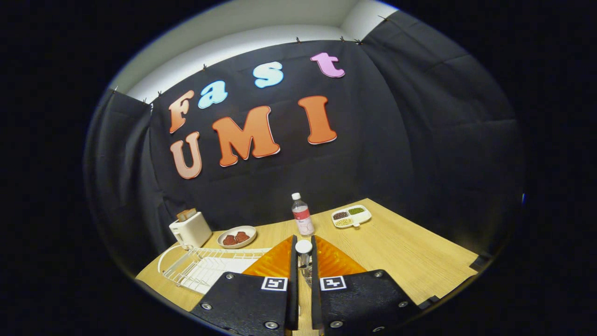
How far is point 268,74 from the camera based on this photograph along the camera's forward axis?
74.4 centimetres

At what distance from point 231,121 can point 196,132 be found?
0.257m

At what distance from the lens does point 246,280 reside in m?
0.062

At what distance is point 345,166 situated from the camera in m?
0.802

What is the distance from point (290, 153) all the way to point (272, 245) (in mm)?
514

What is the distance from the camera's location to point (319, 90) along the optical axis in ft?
2.507

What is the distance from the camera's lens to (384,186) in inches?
32.19

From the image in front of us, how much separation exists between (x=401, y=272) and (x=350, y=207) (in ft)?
1.450

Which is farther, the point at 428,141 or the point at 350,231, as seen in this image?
the point at 428,141

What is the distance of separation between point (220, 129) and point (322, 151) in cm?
60.0

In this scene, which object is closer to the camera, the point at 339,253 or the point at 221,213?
the point at 339,253

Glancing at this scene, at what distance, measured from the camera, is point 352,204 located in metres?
0.742

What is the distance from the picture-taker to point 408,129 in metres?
0.752

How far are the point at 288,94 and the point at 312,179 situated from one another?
0.573 meters

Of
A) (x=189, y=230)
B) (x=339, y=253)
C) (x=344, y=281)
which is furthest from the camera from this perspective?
(x=189, y=230)

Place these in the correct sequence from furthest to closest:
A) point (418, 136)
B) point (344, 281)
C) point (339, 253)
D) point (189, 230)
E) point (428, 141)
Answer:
point (418, 136)
point (428, 141)
point (189, 230)
point (339, 253)
point (344, 281)

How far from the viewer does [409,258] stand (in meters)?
0.254

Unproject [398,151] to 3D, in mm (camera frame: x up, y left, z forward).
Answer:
(156, -582, 797)

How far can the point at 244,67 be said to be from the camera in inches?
28.68

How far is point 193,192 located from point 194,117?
1.807 feet

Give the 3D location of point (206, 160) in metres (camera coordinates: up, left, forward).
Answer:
(0.090, 0.568, 0.765)

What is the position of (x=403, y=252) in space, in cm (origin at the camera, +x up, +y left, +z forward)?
(-23.9, -26.7, 28.7)

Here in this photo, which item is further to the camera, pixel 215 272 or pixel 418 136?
pixel 418 136
